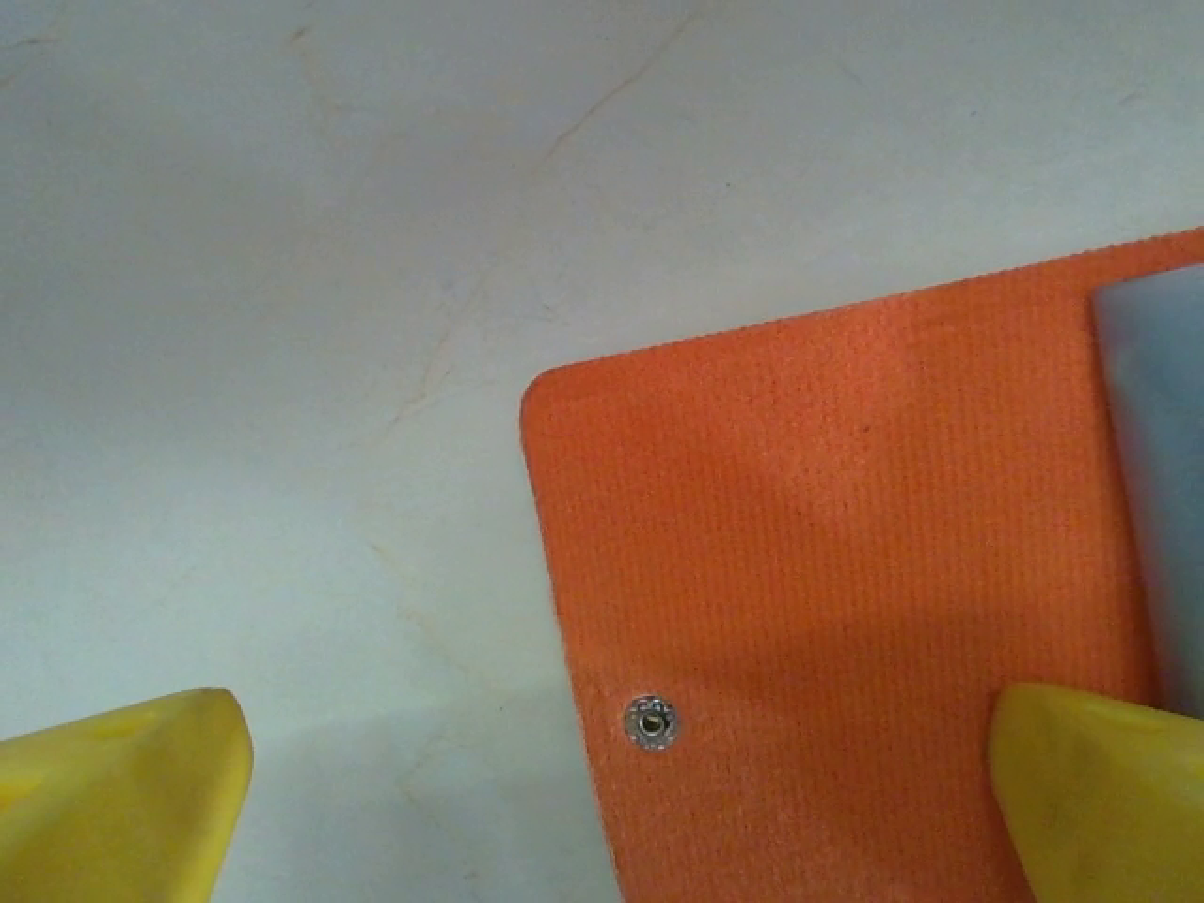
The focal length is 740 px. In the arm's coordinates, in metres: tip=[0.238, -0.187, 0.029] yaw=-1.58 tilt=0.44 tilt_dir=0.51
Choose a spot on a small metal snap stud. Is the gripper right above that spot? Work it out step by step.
Small metal snap stud: at (649, 719)
Going straight down, the gripper lands at: (634, 688)
Error right in the picture ≈ 0.002 m
Error up in the picture ≈ -0.005 m
Picture right, in the arm's axes = (cos(yaw), sin(yaw)) = (cos(-1.58), sin(-1.58)) = (-0.009, -1.000)
Picture up, in the arm's axes = (-sin(yaw), cos(yaw)) = (1.000, -0.009)
Move = error right × picture right + error up × picture up = 0.002 × (-0.009, -1.000) + (-0.005) × (1.000, -0.009) = (-0.005, -0.002) m
New position = tip + move = (0.238, -0.187) + (-0.005, -0.002) = (0.233, -0.189) m
Distance to move = √((-0.005)² + (-0.002)²) = 0.005 m
Lined up (within 0.02 m)? 0.005 < 0.02, so yes
